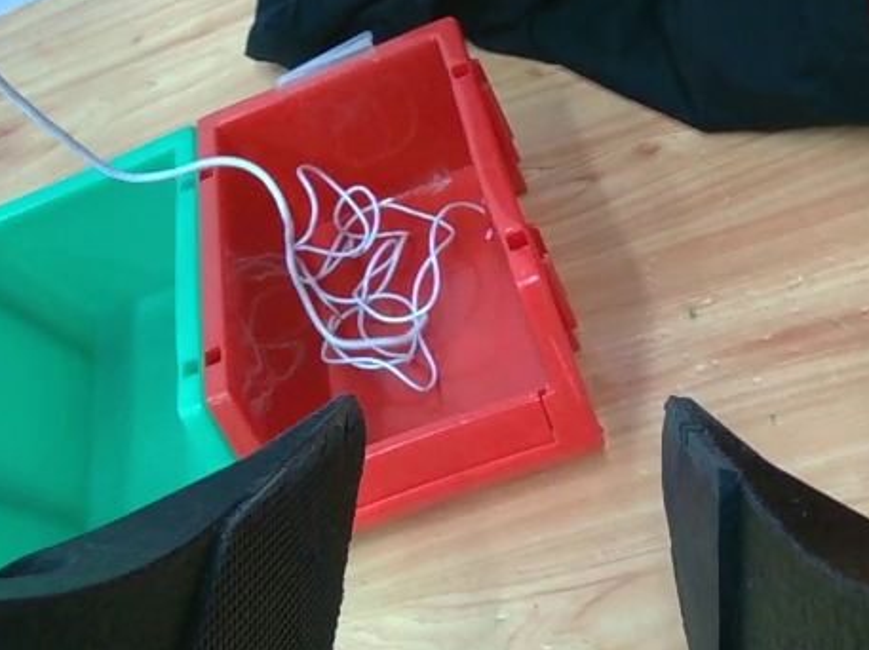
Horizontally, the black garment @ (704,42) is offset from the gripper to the right.
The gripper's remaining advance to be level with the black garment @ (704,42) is 22.1 centimeters.
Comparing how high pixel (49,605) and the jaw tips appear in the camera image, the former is lower.
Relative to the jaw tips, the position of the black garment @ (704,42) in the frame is higher.
